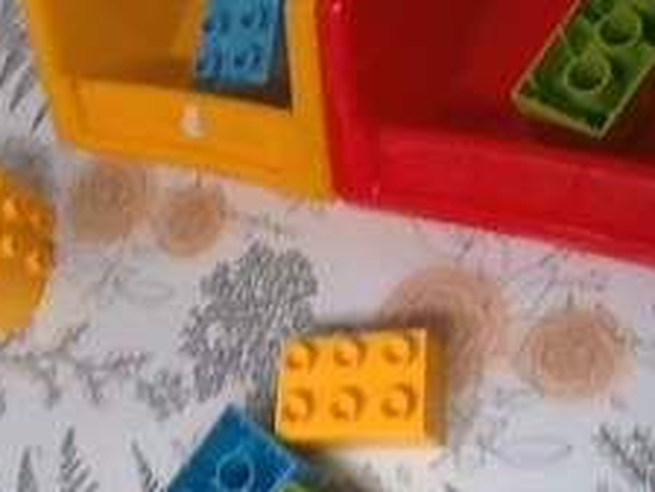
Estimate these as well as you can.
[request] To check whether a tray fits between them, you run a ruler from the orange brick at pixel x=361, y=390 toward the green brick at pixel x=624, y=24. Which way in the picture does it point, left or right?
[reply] right
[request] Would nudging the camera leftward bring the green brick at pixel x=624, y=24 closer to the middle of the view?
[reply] no
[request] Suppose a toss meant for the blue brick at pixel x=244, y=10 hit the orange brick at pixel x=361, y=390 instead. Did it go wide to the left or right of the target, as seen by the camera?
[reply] right
